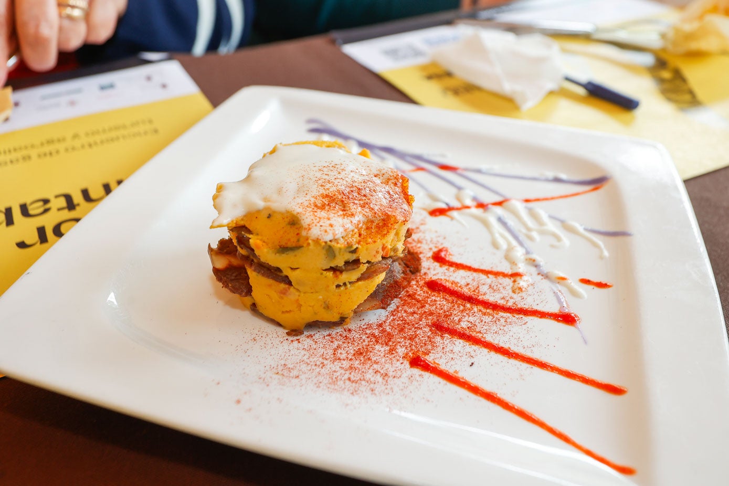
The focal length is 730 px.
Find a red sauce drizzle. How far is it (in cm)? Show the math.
Pixel: (513, 409)
Opposite edges: (414, 357), (633, 473)
Size in the image = sqrt((633 - 414)^2 + (473 - 357)^2) = 248 px
Real size: about 9.5 cm
Distance = focal length * real size / size in the image = 730 * 9.5 / 248 = 28.0 cm
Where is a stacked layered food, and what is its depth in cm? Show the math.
Pixel: (312, 233)
Opposite edges: (213, 272), (408, 193)
Size in the image = sqrt((408 - 213)^2 + (272 - 193)^2) = 210 px
Real size: about 8.5 cm
Distance = focal length * real size / size in the image = 730 * 8.5 / 210 = 29.5 cm
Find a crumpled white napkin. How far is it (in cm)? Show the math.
Pixel: (504, 63)
Opposite edges: (433, 50), (563, 75)
Size in the image = sqrt((563 - 433)^2 + (75 - 50)^2) = 132 px
Real size: about 8.8 cm
Distance = focal length * real size / size in the image = 730 * 8.8 / 132 = 48.7 cm
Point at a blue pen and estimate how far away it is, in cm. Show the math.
Pixel: (606, 94)
Opposite edges: (564, 76), (637, 106)
Size in the image = sqrt((637 - 564)^2 + (106 - 76)^2) = 79 px
Real size: about 5.1 cm
Distance = focal length * real size / size in the image = 730 * 5.1 / 79 = 47.1 cm
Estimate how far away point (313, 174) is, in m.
0.303
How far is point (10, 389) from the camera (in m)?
0.273
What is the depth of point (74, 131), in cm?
41.2
